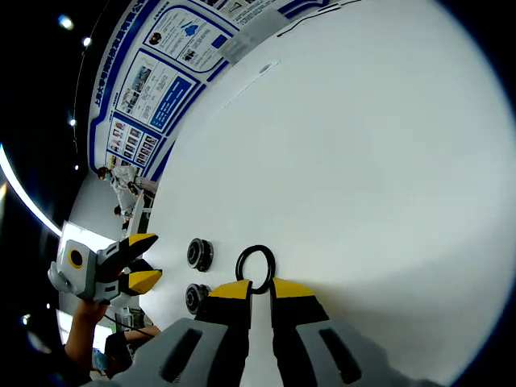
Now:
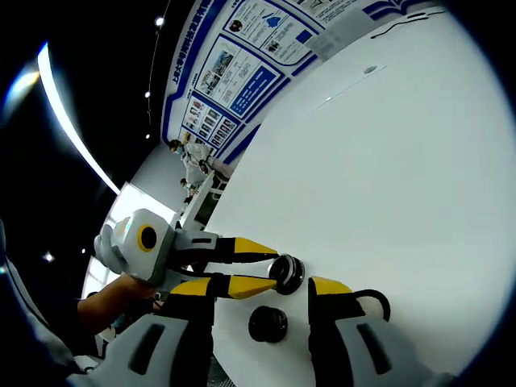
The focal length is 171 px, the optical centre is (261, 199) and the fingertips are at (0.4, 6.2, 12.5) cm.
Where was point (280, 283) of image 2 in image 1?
[195, 262]
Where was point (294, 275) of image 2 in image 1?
[203, 253]
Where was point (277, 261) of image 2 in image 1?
[190, 246]
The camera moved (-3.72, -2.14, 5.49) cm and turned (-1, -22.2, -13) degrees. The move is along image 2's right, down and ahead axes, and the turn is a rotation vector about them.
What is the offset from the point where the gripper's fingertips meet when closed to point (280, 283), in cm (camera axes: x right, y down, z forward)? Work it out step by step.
In image 1: (195, 262)
Lens distortion: too large to triangulate
Estimated depth ≈ 15.4 cm
Right of the camera ≈ 1.9 cm
Down from the camera ≈ 8.3 cm
From the fingertips = (right, down, depth) − fingertips = (1.9, 8.3, 15.4) − (0.4, 6.2, 12.5) = (1.5, 2.1, 2.9) cm
If I closed now, would that point be between the fingertips? no
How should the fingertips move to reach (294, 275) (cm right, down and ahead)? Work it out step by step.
In image 1: (203, 253)
Lens distortion: too large to triangulate
Estimated depth ≈ 15.2 cm
Right of the camera ≈ 3.2 cm
Down from the camera ≈ 7.4 cm
From the fingertips = (right, down, depth) − fingertips = (3.2, 7.4, 15.2) − (0.4, 6.2, 12.5) = (2.8, 1.2, 2.7) cm
If I closed now, would that point be between the fingertips? no
